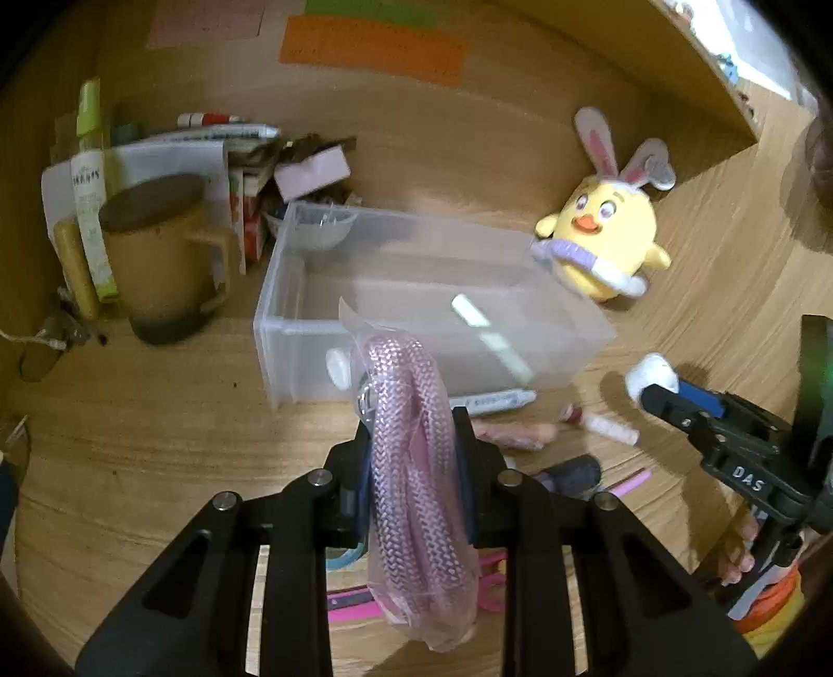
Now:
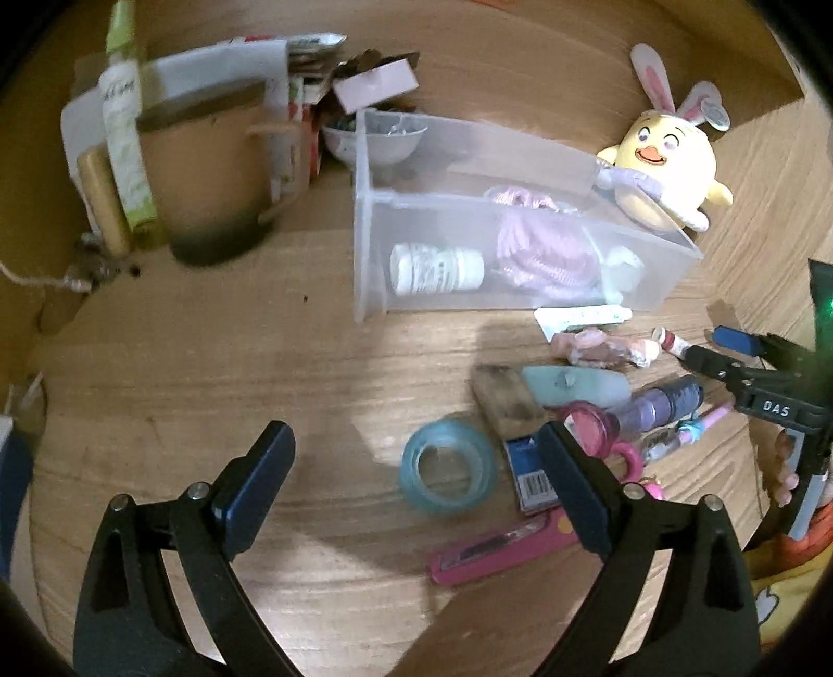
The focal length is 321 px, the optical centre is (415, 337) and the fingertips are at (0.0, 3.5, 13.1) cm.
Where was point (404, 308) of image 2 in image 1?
[311, 400]
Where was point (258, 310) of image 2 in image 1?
[198, 392]
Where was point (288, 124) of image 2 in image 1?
[219, 234]
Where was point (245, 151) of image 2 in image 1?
[186, 255]
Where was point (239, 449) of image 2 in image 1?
[180, 505]
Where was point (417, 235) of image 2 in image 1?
[310, 352]
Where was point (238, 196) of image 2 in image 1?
[182, 291]
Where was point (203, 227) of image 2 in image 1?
[155, 314]
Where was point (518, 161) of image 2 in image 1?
[447, 243]
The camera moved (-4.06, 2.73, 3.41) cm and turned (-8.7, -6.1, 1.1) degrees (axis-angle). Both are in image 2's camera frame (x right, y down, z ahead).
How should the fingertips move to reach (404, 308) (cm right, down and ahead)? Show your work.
Same point in image 1: (311, 400)
Lens distortion: too large to triangulate
Depth by eye ≈ 17.9 cm
Right of the camera = (x − centre x) × depth ÷ focal length = (404 − 415) × 17.9 ÷ 321 = -0.6 cm
Down from the camera = (y − centre y) × depth ÷ focal length = (308 − 337) × 17.9 ÷ 321 = -1.6 cm
Offset = (right, down, depth) − fingertips = (-0.6, -1.6, 17.9) − (0.0, 3.5, 13.1) = (-0.6, -5.1, 4.8) cm
Between the fingers? no
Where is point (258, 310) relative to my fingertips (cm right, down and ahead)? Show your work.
Same point in image 1: (198, 392)
Lens distortion: too large to triangulate
Depth by eye ≈ 17.0 cm
Right of the camera ≈ -9.2 cm
Down from the camera ≈ -1.6 cm
Offset = (right, down, depth) − fingertips = (-9.2, -1.6, 17.0) − (0.0, 3.5, 13.1) = (-9.2, -5.1, 3.9) cm
Between the fingers? no
